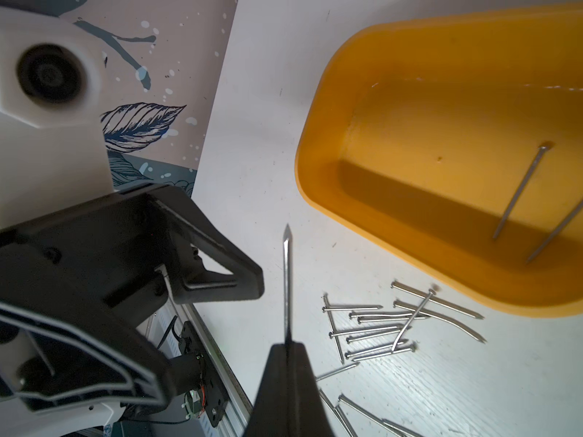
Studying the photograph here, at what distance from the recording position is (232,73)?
50.4 centimetres

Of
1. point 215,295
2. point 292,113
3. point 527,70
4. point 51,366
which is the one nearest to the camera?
point 51,366

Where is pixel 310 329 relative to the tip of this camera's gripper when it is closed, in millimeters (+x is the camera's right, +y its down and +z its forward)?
(26, 85, 227)

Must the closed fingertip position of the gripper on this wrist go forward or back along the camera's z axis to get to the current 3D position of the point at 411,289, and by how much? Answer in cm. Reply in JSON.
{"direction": "forward", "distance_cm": 14.9}

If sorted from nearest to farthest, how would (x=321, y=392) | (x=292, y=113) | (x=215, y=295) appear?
(x=215, y=295), (x=321, y=392), (x=292, y=113)

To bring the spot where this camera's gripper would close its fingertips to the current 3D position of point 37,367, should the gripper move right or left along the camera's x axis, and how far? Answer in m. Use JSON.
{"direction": "left", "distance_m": 0.086}

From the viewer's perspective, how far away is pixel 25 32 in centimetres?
7.2

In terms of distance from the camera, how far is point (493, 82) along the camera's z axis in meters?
0.21

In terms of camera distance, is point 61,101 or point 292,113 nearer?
point 61,101

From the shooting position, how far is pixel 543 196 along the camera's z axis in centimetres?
18.4

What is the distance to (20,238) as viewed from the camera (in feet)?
0.27

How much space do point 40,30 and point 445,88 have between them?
280mm

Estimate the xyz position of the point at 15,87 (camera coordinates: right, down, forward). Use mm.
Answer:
(-87, -38, 74)

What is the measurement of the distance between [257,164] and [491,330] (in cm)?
35.7

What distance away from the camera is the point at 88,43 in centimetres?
8.7

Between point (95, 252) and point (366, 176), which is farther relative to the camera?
point (366, 176)

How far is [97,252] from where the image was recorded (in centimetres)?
10.8

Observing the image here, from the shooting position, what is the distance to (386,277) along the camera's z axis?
262 mm

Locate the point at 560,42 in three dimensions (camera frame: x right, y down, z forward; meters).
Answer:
(0.168, -0.103, 0.156)

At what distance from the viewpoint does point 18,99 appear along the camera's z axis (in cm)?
7.6

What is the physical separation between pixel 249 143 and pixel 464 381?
0.41 m

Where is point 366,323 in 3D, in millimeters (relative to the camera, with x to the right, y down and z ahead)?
(82, 107, 273)

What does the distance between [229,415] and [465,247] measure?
0.44m

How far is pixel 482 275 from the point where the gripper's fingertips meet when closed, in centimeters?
16.9

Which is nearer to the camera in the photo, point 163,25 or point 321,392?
point 321,392

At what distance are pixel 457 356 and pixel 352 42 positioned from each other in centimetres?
27.9
